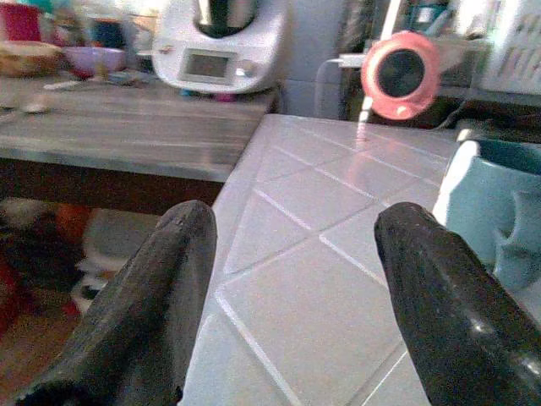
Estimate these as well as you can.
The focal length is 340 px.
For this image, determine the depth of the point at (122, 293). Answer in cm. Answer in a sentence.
The range from the camera to the point at (122, 293) is 6.1 centimeters.
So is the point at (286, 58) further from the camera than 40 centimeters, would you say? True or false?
True
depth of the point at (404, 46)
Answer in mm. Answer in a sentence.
In this image, the depth of the point at (404, 46) is roughly 594 millimeters.
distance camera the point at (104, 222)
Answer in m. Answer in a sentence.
The depth of the point at (104, 222) is 0.993 meters.
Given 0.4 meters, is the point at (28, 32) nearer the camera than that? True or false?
False
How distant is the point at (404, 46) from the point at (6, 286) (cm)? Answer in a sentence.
Measured point to point, the point at (6, 286) and the point at (404, 46) are 114.3 centimeters apart.
